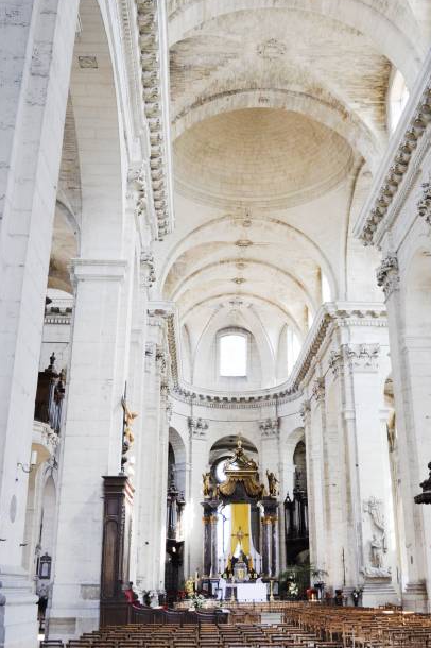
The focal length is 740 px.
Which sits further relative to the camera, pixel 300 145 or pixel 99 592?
pixel 300 145

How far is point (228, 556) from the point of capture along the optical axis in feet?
134

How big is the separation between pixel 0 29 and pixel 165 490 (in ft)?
81.6

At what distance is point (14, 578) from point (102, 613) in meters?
7.28

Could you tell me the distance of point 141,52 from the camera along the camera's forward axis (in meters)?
14.2

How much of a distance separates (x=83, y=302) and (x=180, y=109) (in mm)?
11051

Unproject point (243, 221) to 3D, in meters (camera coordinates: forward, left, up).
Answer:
(31.07, -1.19, 4.33)

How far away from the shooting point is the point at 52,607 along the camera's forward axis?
12392mm

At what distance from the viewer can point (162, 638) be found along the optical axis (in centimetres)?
922

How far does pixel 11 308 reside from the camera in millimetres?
6396

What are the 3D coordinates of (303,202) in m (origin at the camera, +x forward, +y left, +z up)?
(29.81, -3.57, 4.95)

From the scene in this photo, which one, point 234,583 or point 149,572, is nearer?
point 149,572

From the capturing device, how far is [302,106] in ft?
78.2

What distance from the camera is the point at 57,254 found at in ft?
72.4

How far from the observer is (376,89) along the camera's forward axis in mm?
21713

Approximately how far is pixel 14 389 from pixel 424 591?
548 inches

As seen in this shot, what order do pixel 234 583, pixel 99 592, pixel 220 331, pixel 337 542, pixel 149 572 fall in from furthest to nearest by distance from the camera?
pixel 220 331, pixel 234 583, pixel 337 542, pixel 149 572, pixel 99 592

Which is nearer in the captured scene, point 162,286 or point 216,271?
point 162,286

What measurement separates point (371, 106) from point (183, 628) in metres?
15.8

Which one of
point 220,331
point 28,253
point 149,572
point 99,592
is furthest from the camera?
point 220,331

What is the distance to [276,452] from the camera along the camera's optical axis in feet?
137

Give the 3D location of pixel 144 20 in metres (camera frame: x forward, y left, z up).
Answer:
(13.45, 1.31, 5.60)

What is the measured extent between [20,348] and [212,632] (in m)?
6.16
